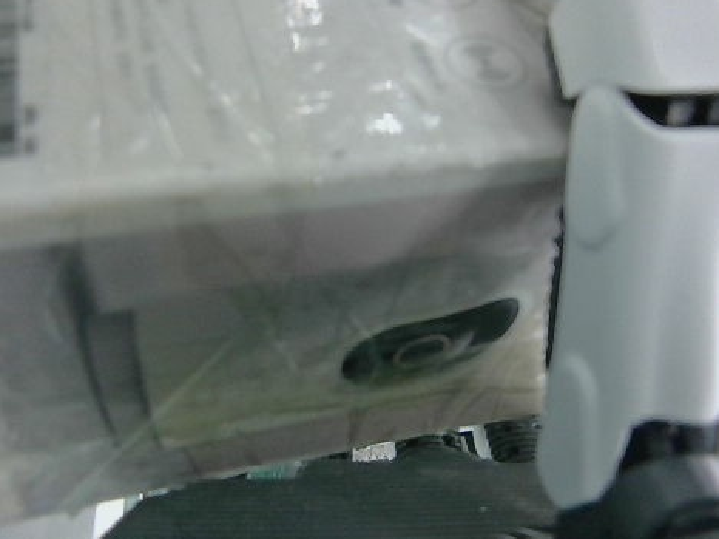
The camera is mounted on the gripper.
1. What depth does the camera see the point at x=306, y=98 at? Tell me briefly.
Close to 4.0 inches.
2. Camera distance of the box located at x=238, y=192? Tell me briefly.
That's 3.8 inches.
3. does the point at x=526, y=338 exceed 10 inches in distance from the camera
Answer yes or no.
No.
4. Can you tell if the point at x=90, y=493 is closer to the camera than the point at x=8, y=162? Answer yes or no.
No.
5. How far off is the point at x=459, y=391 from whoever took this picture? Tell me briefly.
It's about 6.5 inches away.
